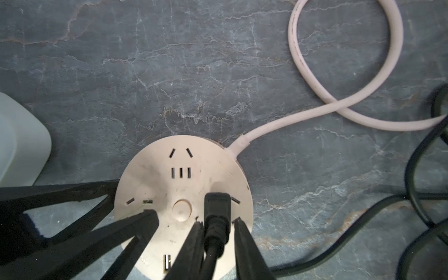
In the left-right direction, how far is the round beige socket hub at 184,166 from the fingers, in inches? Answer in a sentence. Laterally, the round beige socket hub at 184,166 lies away from the gripper tips by 1.1 in to the left.
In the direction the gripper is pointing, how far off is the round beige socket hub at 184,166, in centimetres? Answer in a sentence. In the gripper's forward direction, the gap from the tips to the round beige socket hub at 184,166 measures 3.6 cm.
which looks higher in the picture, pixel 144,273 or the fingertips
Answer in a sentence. The fingertips are higher in the picture.
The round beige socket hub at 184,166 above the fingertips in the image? Yes.
